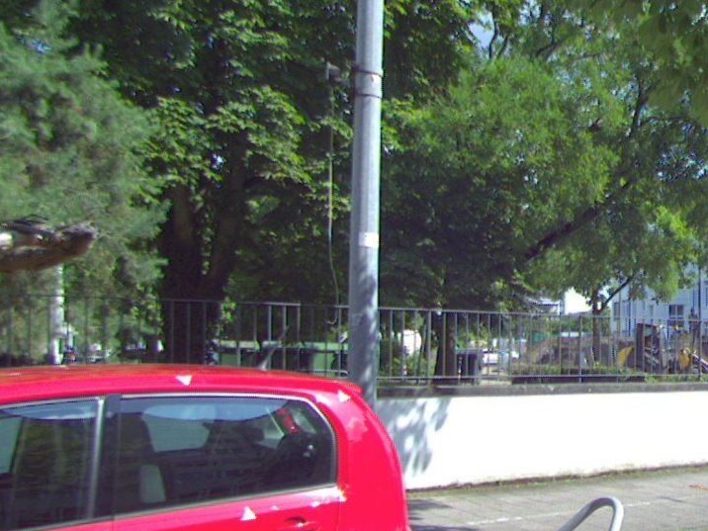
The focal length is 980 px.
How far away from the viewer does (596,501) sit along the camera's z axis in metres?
8.84

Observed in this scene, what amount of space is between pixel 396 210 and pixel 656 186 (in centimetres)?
535

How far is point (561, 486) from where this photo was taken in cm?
974

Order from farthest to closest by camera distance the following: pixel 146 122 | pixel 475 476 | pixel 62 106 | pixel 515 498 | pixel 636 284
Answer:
1. pixel 636 284
2. pixel 146 122
3. pixel 62 106
4. pixel 475 476
5. pixel 515 498

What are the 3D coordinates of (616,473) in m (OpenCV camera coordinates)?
(2.92, 2.22, 10.56)

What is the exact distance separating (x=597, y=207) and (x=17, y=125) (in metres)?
10.5

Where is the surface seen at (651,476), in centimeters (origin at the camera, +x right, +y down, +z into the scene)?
(328, 224, 1042)

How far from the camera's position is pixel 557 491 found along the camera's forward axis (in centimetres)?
952

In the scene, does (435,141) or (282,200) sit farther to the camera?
(282,200)

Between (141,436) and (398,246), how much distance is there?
14814mm

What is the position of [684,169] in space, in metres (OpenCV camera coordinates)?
(8.01, -2.31, 23.06)

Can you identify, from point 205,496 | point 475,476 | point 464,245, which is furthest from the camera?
point 464,245

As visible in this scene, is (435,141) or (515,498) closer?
(515,498)

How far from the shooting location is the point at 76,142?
14054 millimetres

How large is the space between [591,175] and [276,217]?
6063 mm

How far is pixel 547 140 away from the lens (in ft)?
55.7

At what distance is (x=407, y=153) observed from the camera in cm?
1822

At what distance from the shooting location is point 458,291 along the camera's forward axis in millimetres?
18484

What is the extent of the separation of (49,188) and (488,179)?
27.3ft

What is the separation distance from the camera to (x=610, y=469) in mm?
10540

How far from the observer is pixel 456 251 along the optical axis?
19591 millimetres

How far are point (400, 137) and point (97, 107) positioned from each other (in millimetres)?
5730

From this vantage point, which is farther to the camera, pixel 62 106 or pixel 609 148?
pixel 609 148
